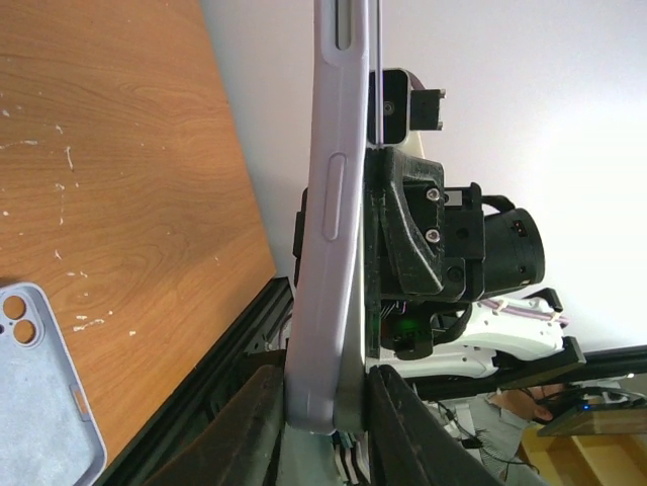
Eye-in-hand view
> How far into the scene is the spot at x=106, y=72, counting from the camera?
0.408 m
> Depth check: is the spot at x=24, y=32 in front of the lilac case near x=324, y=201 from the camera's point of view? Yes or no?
No
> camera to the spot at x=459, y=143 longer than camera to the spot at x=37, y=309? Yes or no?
Yes
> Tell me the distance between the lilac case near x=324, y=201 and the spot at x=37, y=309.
0.279 m
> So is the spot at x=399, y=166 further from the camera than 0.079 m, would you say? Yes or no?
Yes
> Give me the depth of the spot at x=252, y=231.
0.713 m
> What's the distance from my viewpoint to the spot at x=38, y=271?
0.287 m
